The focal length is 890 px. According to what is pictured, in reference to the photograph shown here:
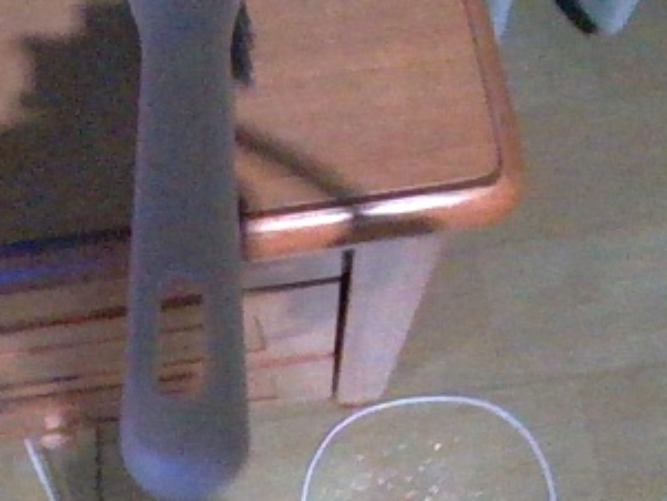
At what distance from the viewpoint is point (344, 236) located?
0.291 m

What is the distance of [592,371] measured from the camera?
2.460 ft

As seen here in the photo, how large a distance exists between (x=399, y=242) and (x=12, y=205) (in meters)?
0.136

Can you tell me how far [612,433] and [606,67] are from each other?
339 millimetres

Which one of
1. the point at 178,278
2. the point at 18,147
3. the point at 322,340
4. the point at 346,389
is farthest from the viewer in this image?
the point at 346,389

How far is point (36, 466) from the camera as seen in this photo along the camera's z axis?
2.283ft

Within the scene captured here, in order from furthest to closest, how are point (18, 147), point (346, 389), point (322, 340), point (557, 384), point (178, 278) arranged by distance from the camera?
point (557, 384)
point (346, 389)
point (322, 340)
point (18, 147)
point (178, 278)

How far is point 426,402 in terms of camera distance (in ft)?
2.382

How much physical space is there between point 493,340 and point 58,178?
53.3 cm

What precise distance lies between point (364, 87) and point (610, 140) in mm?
578

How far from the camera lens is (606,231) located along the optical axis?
797 mm

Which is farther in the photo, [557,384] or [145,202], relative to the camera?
[557,384]

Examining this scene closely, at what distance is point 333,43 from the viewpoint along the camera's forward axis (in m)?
0.309

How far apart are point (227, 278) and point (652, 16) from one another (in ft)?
2.534

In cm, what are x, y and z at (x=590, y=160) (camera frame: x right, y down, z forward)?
(22.5, -7.8, 82.4)

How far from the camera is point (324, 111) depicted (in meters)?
0.300

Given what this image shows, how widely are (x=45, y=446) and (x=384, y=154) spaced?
20.50 inches

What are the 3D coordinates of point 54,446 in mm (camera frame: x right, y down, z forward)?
(-231, 162, 700)

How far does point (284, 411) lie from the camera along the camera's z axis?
711mm

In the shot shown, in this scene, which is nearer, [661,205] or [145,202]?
[145,202]

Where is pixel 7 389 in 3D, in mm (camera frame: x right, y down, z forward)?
(-172, 73, 446)

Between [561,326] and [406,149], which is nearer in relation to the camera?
[406,149]

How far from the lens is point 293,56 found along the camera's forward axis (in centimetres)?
30.7
